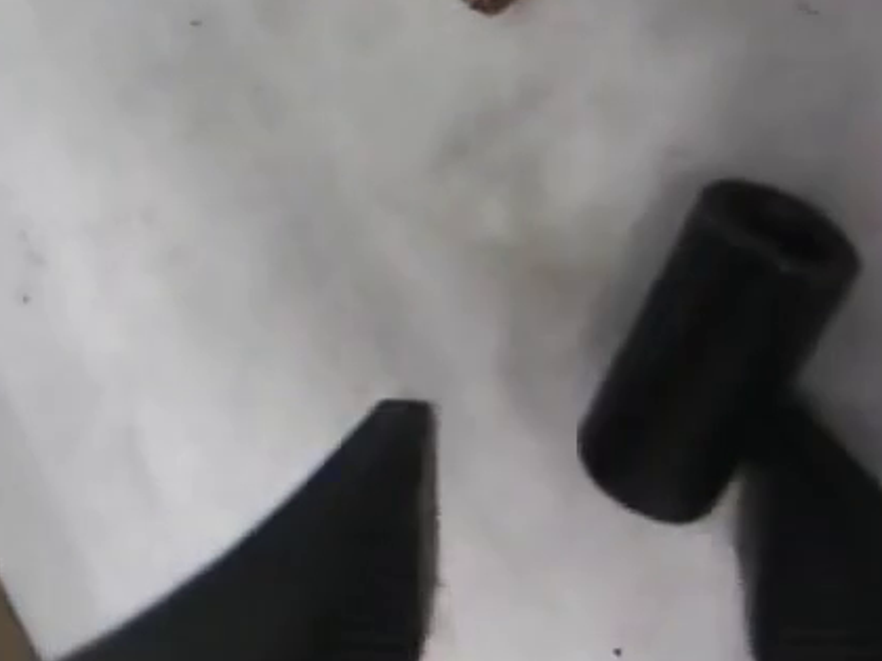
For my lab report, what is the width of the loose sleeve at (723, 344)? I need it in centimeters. About 1.6 centimeters, judging by the image.
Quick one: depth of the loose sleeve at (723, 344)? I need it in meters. The loose sleeve at (723, 344) sits about 0.098 meters away.
